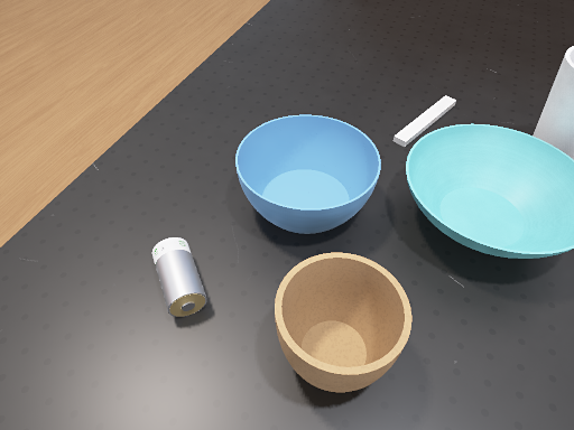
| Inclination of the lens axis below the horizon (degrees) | 48 |
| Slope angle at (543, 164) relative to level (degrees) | 55 |
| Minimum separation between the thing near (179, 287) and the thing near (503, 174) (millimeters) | 161 |
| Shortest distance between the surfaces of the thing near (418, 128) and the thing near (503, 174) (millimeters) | 45 |
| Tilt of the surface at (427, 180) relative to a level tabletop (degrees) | 44 |
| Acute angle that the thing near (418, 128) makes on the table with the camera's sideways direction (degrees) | 47 |
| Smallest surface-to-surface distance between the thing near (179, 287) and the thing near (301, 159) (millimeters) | 55 |
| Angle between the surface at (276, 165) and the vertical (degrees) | 32 |
